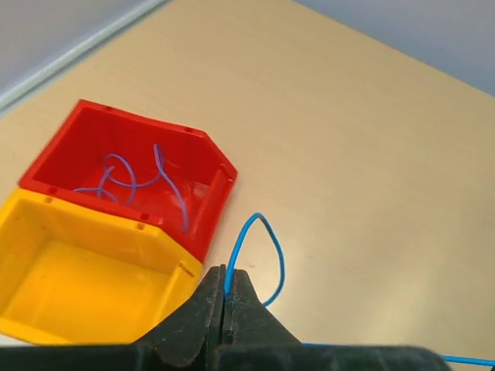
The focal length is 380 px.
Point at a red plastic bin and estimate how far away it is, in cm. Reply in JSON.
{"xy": [96, 130], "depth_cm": 41.4}
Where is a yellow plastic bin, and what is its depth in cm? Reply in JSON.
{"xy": [59, 271], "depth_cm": 38.9}
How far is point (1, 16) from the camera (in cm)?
45.3
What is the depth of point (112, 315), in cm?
37.2
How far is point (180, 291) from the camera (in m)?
0.352
